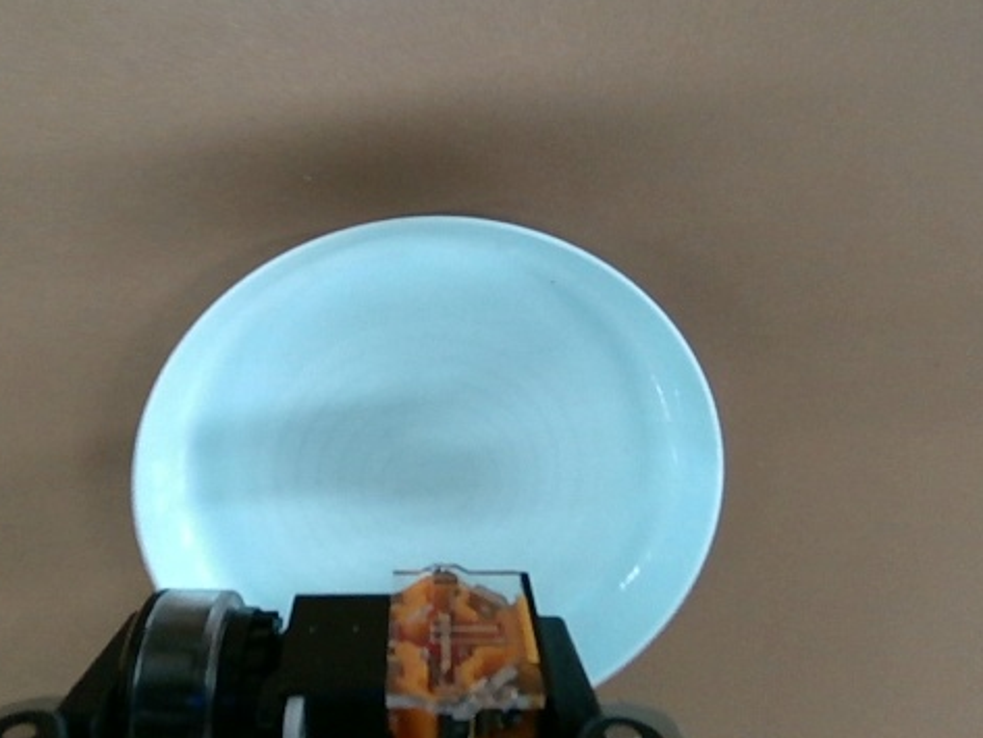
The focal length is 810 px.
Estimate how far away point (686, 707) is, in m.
0.314
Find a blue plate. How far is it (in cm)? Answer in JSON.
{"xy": [422, 391], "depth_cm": 26.4}
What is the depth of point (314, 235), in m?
0.247
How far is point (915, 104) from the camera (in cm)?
24.0
